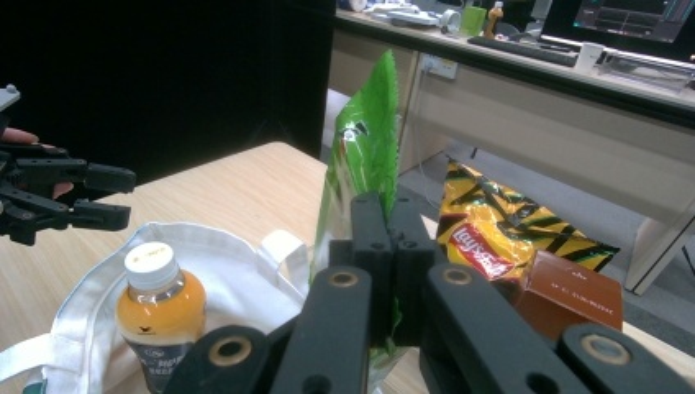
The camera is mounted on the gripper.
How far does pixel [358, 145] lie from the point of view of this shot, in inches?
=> ~5.7 in.
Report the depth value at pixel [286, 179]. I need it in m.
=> ~0.641 m.
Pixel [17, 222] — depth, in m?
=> ~0.257 m.
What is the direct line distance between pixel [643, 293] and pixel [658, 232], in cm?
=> ~25.3 cm.
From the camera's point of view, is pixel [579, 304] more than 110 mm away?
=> Yes.
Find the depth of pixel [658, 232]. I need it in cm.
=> ~138.6 cm.
